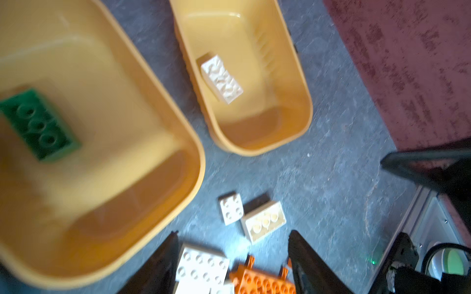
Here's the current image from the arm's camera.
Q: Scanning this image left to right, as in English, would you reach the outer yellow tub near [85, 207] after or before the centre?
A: Before.
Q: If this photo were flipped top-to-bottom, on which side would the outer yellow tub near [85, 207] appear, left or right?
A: Left.
